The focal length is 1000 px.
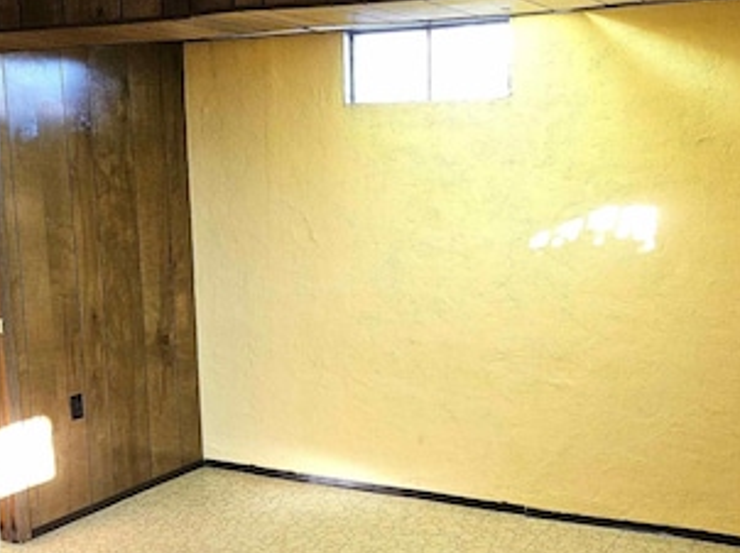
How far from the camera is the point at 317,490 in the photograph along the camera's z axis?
5128 mm

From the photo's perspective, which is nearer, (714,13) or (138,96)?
(714,13)

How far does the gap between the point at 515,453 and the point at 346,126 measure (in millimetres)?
1794

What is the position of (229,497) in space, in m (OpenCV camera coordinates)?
(-0.72, 1.14, 5.03)

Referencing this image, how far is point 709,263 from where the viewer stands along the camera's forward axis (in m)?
4.17

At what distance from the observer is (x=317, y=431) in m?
5.23

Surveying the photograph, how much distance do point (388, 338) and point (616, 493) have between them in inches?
52.4

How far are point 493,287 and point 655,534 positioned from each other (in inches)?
52.8

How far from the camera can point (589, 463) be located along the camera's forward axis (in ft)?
14.8

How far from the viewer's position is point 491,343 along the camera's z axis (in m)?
4.70

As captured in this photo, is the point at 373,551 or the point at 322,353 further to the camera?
the point at 322,353

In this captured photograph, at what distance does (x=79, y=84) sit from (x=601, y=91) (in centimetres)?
236

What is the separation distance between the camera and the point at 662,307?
14.1 feet

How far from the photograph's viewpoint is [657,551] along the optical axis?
4183 millimetres

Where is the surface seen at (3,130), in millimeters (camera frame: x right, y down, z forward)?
(-1544, -607, 4307)

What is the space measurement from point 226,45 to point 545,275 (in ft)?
6.74

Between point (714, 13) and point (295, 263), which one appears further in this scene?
point (295, 263)

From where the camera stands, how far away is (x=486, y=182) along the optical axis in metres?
4.63

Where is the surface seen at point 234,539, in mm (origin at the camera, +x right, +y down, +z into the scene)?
(-614, 1195, 4444)

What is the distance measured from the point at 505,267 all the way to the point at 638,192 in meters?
0.70

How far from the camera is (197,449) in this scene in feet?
18.3
